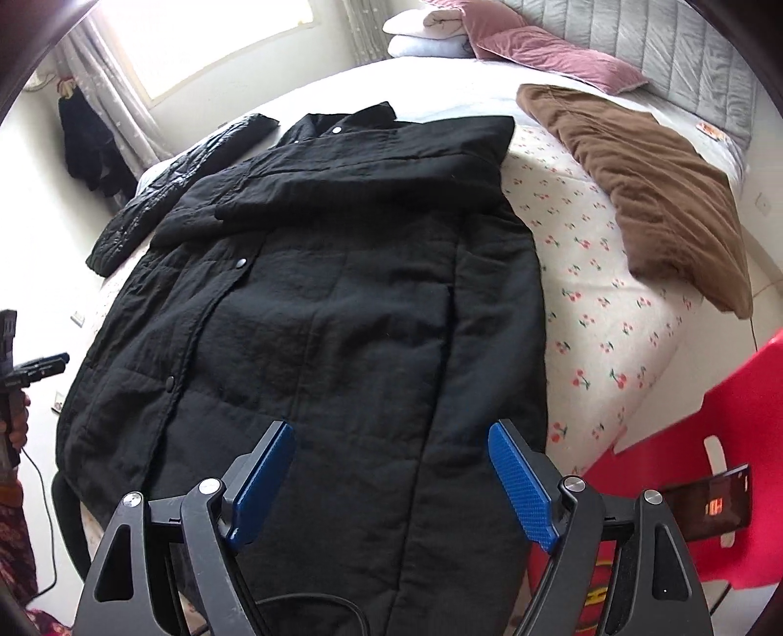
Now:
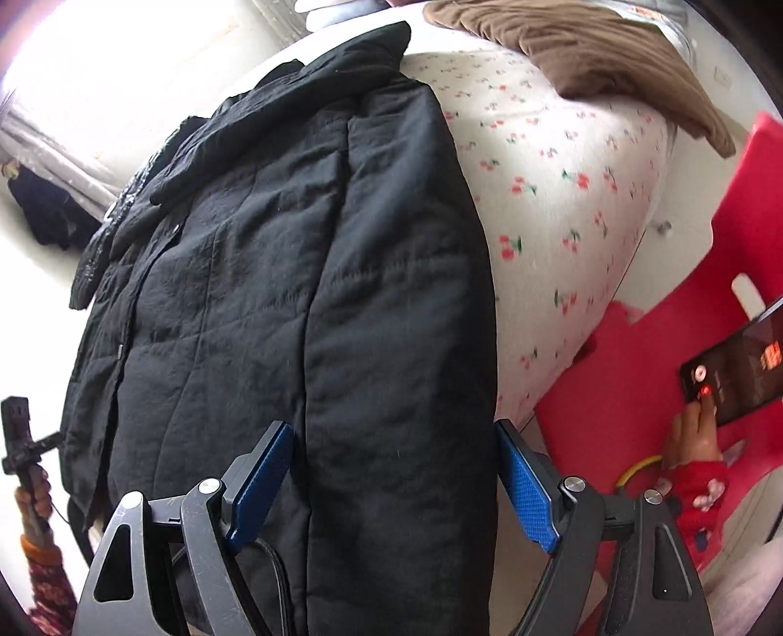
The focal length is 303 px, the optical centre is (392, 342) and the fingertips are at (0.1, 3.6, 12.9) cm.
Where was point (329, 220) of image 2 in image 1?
[438, 374]
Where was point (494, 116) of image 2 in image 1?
[575, 285]
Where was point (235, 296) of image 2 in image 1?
[335, 404]
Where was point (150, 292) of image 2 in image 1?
[218, 340]
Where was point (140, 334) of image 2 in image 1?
[202, 379]
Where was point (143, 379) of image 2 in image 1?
[209, 437]
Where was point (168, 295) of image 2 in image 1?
[242, 356]
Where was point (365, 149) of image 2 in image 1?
[473, 300]
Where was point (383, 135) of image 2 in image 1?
[491, 290]
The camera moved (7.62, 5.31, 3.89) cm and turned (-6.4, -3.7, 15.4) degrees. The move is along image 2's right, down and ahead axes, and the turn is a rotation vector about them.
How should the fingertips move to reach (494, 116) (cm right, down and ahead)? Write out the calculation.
Match in image 1: (575, 285)
Lens distortion: significant, but it mostly cancels in the depth
Corrected for the turn = (575, 285) rotated by (6.4, 3.7, -15.4) degrees = (582, 192)
Shift in x = 582 - 494 = 88 px
Pixels from centre = 582 - 392 = 190 px
Depth = (focal length · move right - pixels from centre · move ahead) / shift = (303 · 7.62 - 190 · 3.89) / 88 = (2308.86 - 739.1) / 88 = 1569.76 / 88 = 17.8 cm
Right of the camera ≈ 8.0 cm
Down from the camera ≈ -17.8 cm
From the fingertips = (right, down, depth) - fingertips = (8.0, -17.8, 17.8) - (0.1, 3.6, 12.9) = (7.9, -21.4, 4.9) cm
Would closing now pinch that exact spot? no
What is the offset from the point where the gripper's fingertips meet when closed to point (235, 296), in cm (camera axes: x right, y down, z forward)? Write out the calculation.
Match in image 1: (335, 404)
Lens distortion: too large to triangulate
Estimated depth ≈ 15.3 cm
Right of the camera ≈ -8.8 cm
Down from the camera ≈ -2.6 cm
From the fingertips = (right, down, depth) - fingertips = (-8.8, -2.6, 15.3) - (0.1, 3.6, 12.9) = (-8.9, -6.2, 2.4) cm
Would closing now pinch that exact spot? no
